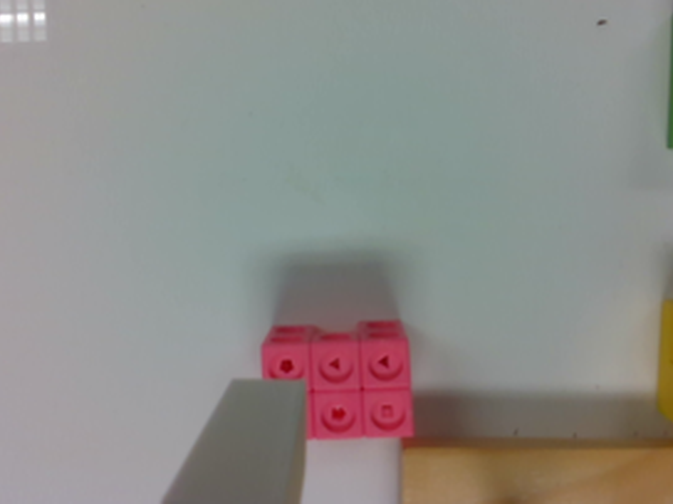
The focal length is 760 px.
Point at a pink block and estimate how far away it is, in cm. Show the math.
Pixel: (387, 408)
Edge pixels: (364, 412), (411, 412)
Apparent size = 411 - 364 = 47 px
Real size ~ 1.8 cm
Distance = focal length * real size / apparent size = 760 * 1.8 / 47 = 29.1 cm
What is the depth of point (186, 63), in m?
0.331
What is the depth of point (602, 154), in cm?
33.2
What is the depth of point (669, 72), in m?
0.330
